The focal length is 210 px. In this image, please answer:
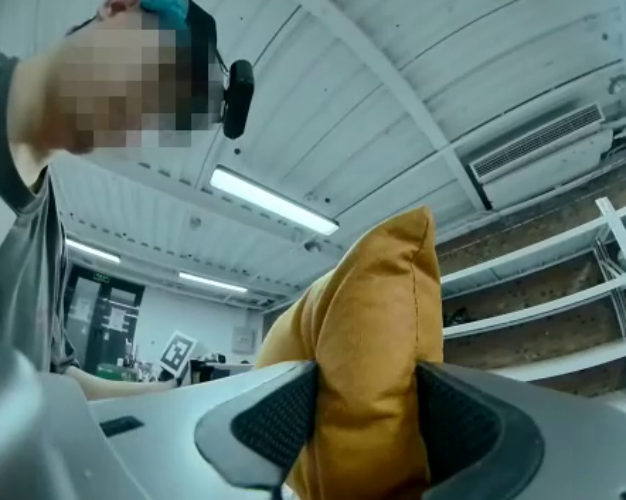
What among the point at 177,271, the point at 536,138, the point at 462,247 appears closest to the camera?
the point at 536,138

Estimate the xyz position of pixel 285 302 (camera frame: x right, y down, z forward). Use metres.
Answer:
(-0.636, 1.157, 4.801)

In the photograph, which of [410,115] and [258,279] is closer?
[410,115]

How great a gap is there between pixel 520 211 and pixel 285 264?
11.310 ft

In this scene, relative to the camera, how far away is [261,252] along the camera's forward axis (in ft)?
11.20

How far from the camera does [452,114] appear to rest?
49.63 inches

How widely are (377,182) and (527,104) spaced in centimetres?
147.6

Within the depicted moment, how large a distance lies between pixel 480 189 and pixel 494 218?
378 mm

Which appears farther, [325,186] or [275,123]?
[325,186]

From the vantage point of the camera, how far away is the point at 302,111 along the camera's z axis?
146.5 centimetres

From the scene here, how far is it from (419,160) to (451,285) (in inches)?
45.93

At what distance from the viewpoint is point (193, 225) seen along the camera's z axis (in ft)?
8.81

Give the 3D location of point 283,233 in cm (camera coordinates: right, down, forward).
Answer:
(-35.6, -20.7, 268.0)

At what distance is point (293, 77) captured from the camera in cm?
125.6

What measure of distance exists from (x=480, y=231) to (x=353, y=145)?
1.65 meters

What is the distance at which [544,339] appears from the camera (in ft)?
3.39

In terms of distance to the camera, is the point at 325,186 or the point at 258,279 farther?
the point at 258,279

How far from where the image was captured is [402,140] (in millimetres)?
1551

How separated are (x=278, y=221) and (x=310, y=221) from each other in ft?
2.50

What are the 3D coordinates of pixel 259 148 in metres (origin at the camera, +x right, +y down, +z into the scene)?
(-0.473, -0.854, 1.775)

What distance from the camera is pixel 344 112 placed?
142.9 cm

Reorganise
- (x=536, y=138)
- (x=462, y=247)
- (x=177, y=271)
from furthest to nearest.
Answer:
(x=177, y=271), (x=462, y=247), (x=536, y=138)

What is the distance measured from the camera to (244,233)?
2948 mm
